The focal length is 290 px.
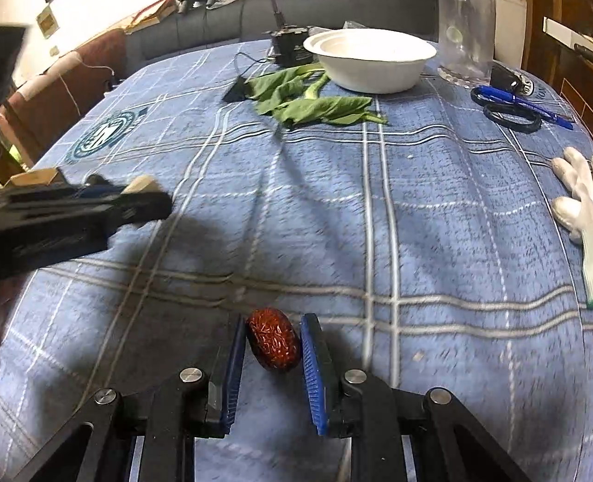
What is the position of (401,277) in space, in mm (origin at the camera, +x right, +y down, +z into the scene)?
(55, 19, 142)

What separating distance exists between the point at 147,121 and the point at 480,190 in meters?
0.382

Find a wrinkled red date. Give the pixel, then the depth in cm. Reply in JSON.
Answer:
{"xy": [273, 339], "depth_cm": 10.8}

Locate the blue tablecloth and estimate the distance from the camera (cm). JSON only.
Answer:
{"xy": [363, 226], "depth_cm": 16.5}

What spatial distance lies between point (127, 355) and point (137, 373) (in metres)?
0.015

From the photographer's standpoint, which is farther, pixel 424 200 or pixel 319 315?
pixel 424 200

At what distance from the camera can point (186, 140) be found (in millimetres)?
262

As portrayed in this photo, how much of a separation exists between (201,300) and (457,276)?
143 mm

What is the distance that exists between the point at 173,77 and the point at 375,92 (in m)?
0.385

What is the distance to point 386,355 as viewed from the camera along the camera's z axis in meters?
0.120

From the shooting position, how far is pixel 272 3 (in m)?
0.871

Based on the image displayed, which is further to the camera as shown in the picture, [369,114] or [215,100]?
[215,100]

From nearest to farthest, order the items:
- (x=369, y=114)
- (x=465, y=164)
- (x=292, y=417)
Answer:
(x=292, y=417) < (x=465, y=164) < (x=369, y=114)

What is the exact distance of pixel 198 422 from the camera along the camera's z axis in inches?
2.38

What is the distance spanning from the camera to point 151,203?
15.0cm

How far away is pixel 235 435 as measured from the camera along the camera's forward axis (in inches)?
4.16

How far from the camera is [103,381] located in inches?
4.88

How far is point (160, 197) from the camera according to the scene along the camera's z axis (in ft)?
0.507

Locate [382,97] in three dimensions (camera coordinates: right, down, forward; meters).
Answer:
(0.093, -0.148, 0.260)
